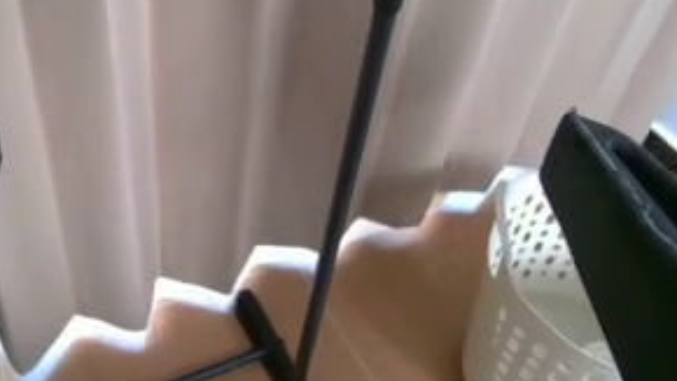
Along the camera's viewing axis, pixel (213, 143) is 42.3 in out.
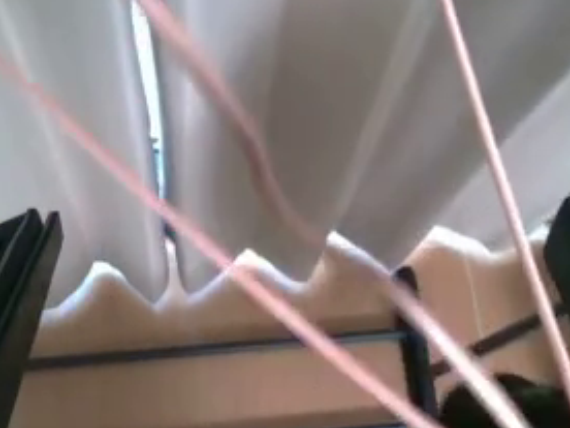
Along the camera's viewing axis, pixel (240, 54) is 24.0 in out.
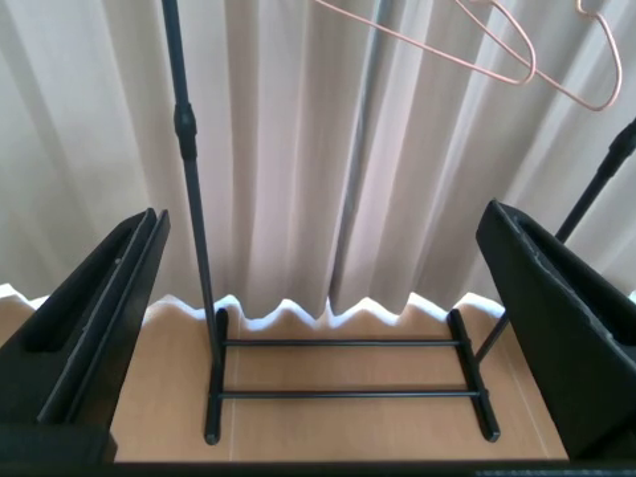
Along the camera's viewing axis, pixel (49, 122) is 34.1 in out.
